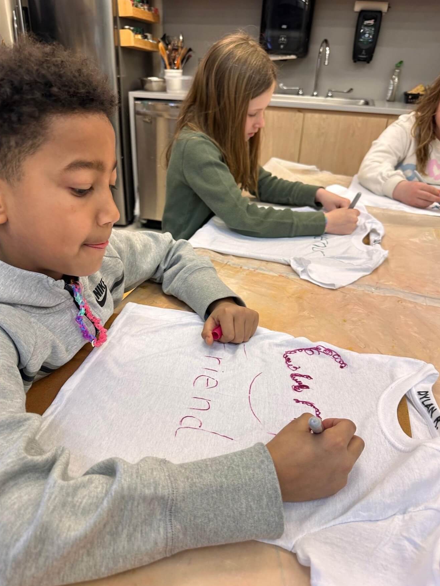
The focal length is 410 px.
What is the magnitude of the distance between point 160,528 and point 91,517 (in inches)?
2.4

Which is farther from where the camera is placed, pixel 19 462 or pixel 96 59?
pixel 96 59

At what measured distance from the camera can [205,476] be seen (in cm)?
39

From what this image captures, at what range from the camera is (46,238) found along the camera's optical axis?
1.64 feet

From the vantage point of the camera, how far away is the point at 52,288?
0.55 meters

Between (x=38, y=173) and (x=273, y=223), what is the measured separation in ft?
2.30

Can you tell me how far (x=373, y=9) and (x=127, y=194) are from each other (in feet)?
6.16

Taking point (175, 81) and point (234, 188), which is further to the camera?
point (175, 81)

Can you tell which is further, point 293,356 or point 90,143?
point 293,356

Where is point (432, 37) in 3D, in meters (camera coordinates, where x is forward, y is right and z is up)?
(2.49, 1.29, 1.55)

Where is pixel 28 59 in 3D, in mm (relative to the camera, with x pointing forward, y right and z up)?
(484, -225, 274)

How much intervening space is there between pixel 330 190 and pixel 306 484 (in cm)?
119

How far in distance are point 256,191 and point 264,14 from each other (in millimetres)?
1864

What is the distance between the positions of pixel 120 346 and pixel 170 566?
33cm

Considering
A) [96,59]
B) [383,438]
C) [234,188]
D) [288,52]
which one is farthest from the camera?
[288,52]

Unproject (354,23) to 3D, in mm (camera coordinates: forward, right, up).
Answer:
(2560, 835, 1679)

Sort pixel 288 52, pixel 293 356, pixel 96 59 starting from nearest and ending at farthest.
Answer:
pixel 293 356, pixel 96 59, pixel 288 52

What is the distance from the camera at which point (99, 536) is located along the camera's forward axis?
0.35m

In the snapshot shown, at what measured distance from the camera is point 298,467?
0.41 metres

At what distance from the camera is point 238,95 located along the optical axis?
1101 mm

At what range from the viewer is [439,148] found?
5.17ft

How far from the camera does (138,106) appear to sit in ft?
8.34

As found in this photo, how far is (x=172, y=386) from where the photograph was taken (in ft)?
1.81
